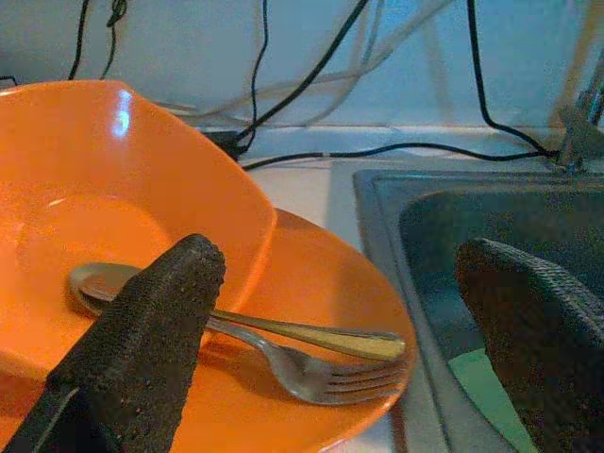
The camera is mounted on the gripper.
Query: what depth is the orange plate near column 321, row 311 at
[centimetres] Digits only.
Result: 23.3
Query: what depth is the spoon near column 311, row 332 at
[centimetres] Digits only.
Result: 19.7
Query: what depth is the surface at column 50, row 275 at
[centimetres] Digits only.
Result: 22.1
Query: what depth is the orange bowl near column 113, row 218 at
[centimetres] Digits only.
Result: 26.5
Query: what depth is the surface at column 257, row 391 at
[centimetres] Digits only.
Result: 18.2
